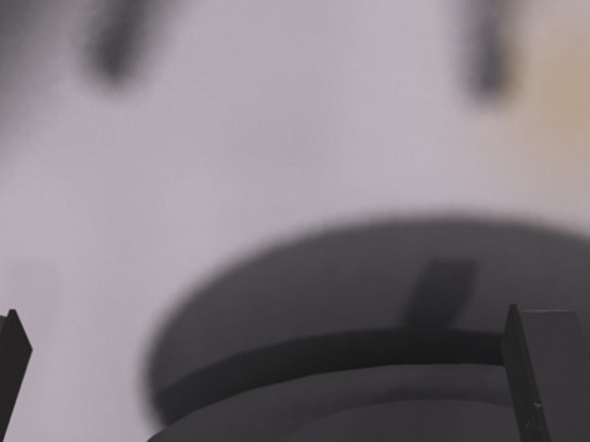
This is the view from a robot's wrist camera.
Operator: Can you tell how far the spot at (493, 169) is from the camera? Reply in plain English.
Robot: 5.5in.
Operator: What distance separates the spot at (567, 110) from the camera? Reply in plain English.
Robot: 5.1in.
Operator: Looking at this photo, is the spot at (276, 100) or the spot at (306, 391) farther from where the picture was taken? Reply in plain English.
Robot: Looks like the spot at (306, 391).
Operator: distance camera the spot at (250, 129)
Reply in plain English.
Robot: Close to 5.4in.
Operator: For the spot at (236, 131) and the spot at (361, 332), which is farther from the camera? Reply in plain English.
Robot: The spot at (361, 332) is the farther one.
